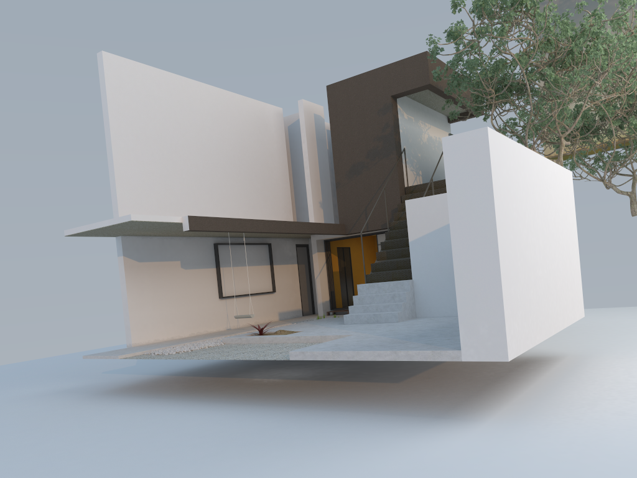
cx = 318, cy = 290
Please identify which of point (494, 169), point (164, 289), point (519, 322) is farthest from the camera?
point (164, 289)

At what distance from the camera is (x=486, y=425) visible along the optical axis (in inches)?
221

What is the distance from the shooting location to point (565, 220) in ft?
27.0

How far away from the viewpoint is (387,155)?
12954 millimetres

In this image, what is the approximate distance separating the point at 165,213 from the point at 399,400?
699 centimetres

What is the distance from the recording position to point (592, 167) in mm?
16504

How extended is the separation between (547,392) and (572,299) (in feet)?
6.99

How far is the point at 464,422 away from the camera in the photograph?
576 centimetres

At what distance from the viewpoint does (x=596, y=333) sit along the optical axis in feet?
37.4

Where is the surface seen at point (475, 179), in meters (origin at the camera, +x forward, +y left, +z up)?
(5.58, -1.60, 1.13)

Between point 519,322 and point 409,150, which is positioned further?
point 409,150

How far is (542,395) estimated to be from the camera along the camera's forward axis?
260 inches

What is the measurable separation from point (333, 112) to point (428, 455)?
10694 mm

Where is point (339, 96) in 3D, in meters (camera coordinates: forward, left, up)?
(13.60, -0.52, 4.80)

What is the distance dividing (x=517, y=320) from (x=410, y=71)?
847cm

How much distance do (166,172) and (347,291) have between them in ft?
20.6

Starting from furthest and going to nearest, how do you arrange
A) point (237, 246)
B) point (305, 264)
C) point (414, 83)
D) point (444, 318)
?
point (305, 264) → point (237, 246) → point (414, 83) → point (444, 318)

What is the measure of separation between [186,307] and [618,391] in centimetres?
848

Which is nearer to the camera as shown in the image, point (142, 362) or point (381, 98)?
point (381, 98)

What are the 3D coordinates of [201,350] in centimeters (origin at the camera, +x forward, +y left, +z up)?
(934, 198, -102)

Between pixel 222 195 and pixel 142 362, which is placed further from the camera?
pixel 142 362

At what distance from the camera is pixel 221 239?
1297cm

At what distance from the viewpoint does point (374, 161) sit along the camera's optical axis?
1315 centimetres
